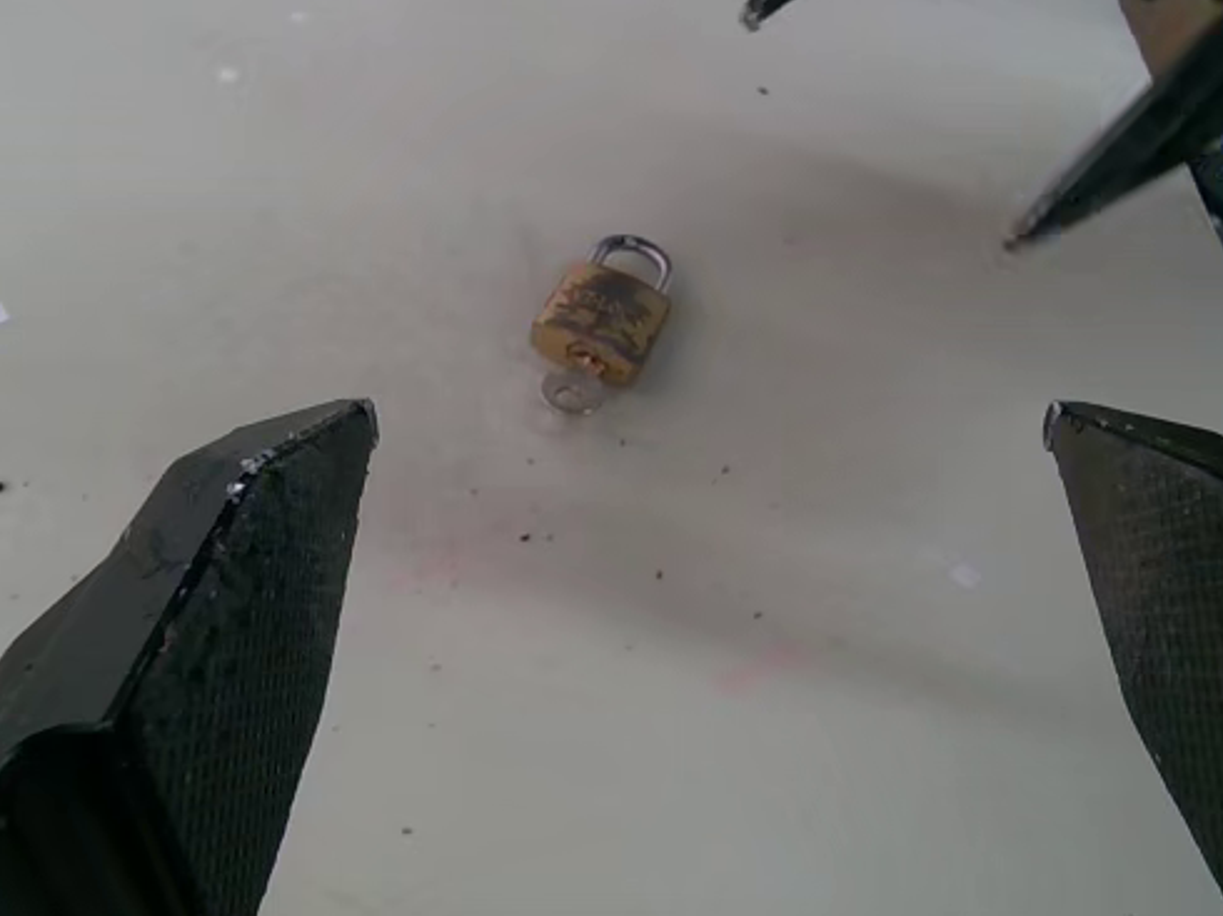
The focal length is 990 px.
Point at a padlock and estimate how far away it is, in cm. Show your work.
Pixel: (600, 315)
Edges: (550, 298), (651, 348)
Size in pixels = √((651 - 550)² + (348 - 298)²) = 113 px
Physical size ≈ 2.3 cm
Distance from the camera = focal length × physical size / size in pixels = 990 × 2.3 / 113 = 20.2 cm
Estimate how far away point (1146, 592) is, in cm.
8.4
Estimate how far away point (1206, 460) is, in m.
0.078
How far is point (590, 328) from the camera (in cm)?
19.8
